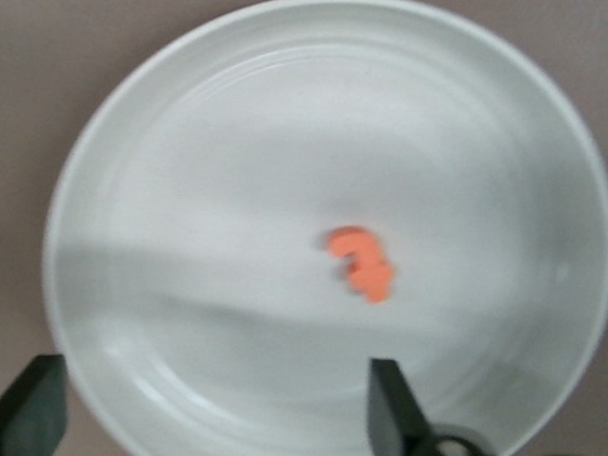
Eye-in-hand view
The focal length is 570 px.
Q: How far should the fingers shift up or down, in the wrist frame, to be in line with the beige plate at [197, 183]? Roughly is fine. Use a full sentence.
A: In the eye-in-hand camera, the up/down gap between the gripper's aim and the beige plate is 0.05 m up.
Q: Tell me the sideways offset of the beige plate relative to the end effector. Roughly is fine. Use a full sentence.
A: Measured left/right from the fingertips, the beige plate sits 0.01 m to the left.
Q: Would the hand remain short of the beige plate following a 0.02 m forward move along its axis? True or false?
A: true
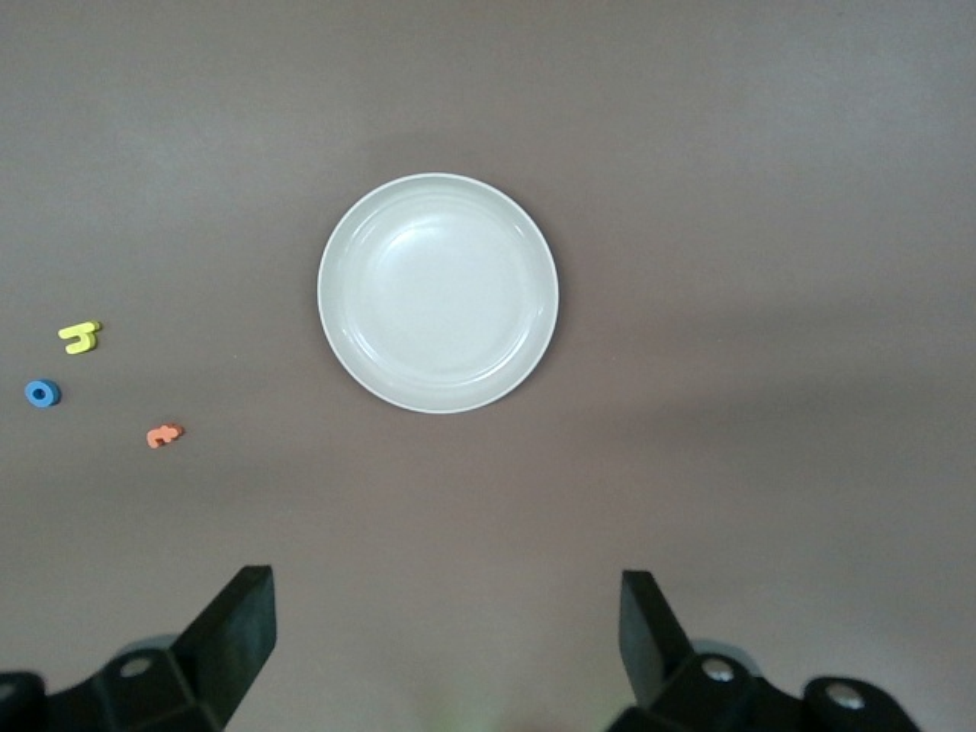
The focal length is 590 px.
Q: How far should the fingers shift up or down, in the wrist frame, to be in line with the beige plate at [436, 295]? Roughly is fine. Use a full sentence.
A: In the eye-in-hand camera, the up/down gap between the gripper's aim and the beige plate is 0.08 m up.
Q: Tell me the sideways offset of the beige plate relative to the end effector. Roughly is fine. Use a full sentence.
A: Measured left/right from the fingertips, the beige plate sits 0.03 m to the left.
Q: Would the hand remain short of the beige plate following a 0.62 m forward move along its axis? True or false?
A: false
